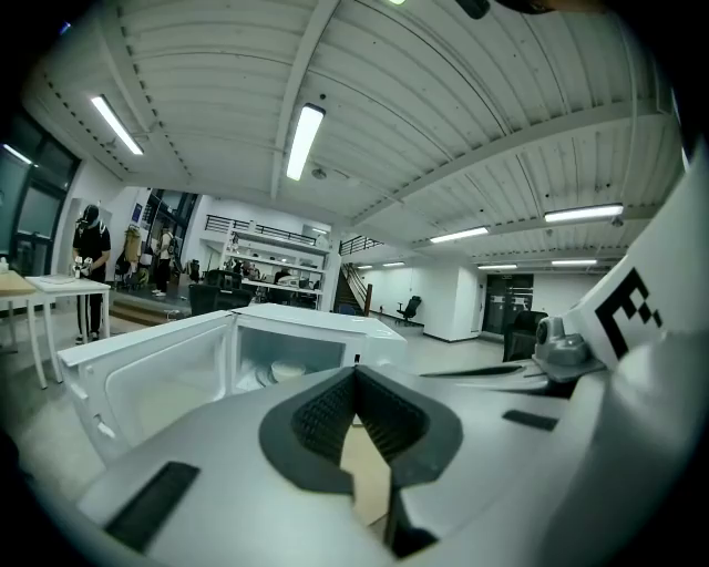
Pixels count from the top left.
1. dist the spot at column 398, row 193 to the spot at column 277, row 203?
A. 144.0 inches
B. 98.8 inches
B. 98.8 inches
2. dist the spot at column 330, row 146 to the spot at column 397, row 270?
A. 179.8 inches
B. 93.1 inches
A. 179.8 inches
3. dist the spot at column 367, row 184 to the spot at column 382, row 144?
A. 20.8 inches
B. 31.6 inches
B. 31.6 inches
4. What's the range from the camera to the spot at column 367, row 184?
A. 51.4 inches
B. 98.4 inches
B. 98.4 inches
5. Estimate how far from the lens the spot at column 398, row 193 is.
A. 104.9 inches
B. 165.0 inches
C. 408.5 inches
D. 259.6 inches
A. 104.9 inches
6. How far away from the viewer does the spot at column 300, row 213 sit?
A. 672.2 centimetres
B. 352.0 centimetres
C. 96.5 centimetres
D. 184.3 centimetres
B. 352.0 centimetres
